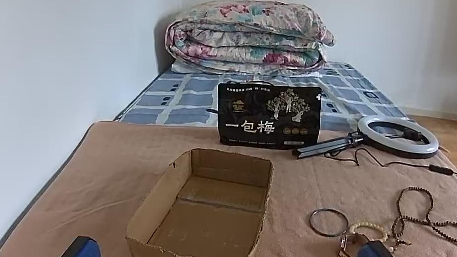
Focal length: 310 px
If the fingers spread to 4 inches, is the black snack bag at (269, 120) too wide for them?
yes
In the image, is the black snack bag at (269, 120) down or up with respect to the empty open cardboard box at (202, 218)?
up
